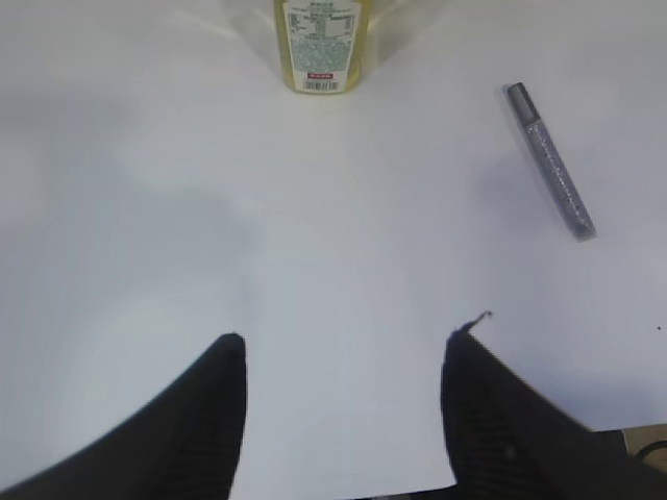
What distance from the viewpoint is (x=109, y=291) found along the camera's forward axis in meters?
0.369

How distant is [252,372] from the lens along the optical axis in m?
0.365

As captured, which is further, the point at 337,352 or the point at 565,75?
the point at 565,75

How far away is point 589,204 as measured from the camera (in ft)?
1.298

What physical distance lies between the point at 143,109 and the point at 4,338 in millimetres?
189

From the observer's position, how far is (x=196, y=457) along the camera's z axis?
0.084 m

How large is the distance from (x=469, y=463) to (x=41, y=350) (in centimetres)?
35.0

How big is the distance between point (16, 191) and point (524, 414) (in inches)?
15.69

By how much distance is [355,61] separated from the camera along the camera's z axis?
359 millimetres

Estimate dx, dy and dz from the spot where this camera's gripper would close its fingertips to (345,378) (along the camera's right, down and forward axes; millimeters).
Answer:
(6, 72, 247)

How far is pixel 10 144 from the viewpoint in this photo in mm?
382

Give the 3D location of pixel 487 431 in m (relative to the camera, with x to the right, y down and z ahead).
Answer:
(0.027, 0.035, 0.090)

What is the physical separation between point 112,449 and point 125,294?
1.044 feet

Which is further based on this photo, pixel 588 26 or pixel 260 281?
pixel 588 26

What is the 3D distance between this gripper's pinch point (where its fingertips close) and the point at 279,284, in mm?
258

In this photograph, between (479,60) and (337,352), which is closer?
(337,352)

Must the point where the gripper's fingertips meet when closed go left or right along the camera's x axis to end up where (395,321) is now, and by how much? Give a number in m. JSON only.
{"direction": "right", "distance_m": 0.042}

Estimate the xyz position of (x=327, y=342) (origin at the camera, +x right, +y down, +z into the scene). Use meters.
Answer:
(-0.005, 0.079, 0.371)

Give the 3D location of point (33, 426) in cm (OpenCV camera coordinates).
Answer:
(-20.5, 13.2, 35.3)

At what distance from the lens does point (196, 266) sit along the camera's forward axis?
14.74 inches

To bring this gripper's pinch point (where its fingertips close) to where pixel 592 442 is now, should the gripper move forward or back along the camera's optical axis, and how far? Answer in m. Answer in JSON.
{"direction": "back", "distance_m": 0.045}

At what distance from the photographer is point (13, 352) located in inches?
14.15

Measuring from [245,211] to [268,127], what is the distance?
2.67 inches

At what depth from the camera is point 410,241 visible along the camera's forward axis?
0.385 metres

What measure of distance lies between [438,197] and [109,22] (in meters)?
0.287
